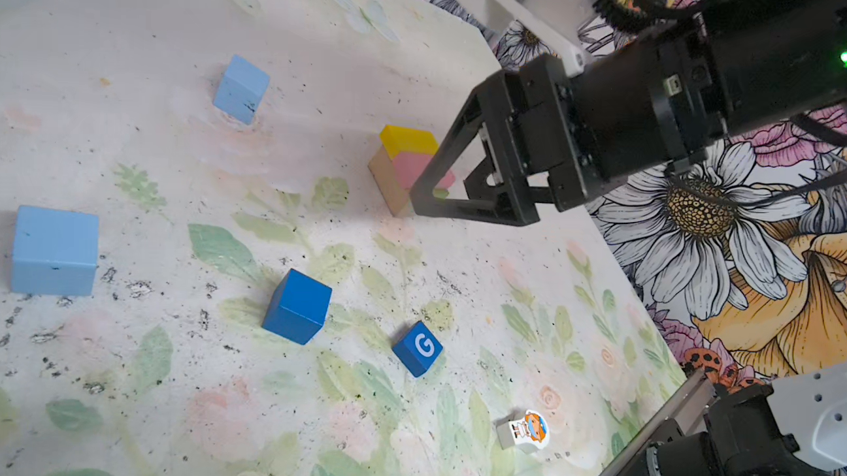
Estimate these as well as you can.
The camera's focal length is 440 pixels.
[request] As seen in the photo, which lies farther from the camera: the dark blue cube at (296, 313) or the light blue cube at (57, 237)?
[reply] The dark blue cube
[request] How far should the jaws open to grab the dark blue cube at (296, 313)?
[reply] 1.3 in
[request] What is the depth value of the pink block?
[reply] 15.9 in
